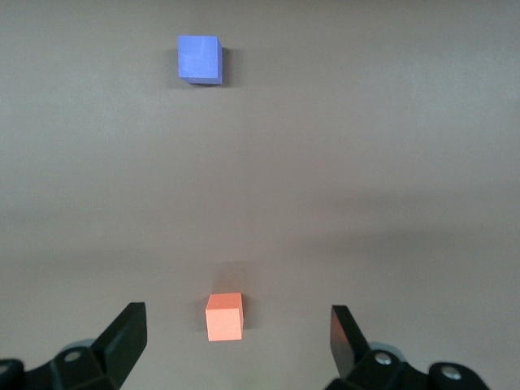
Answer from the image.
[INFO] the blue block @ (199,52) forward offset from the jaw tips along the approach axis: 33.8 centimetres.
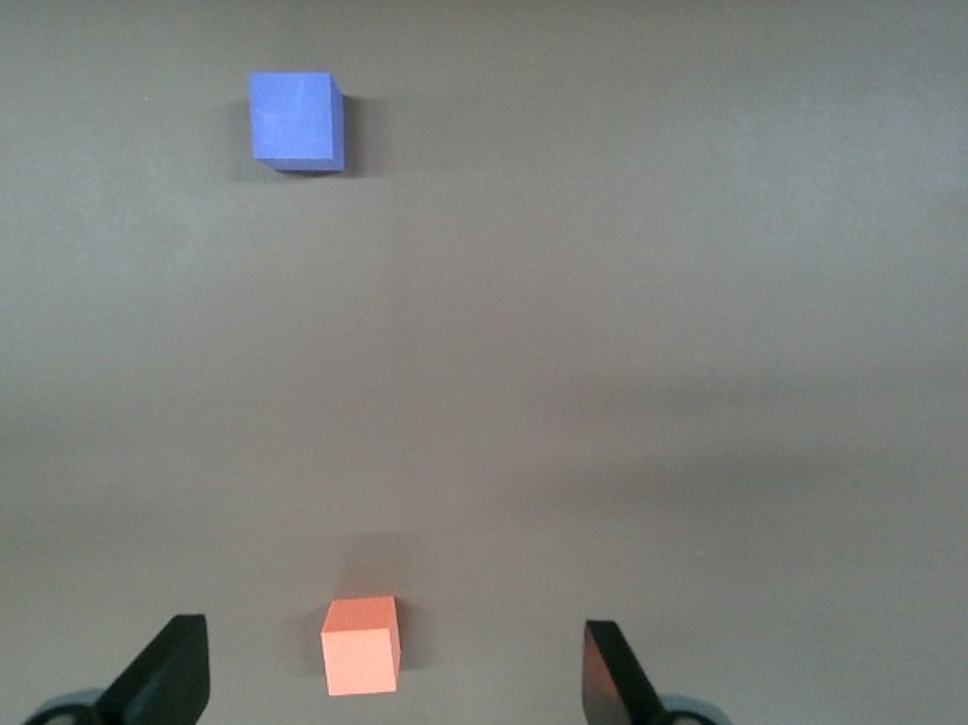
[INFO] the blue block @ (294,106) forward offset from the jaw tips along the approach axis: 33.3 centimetres.
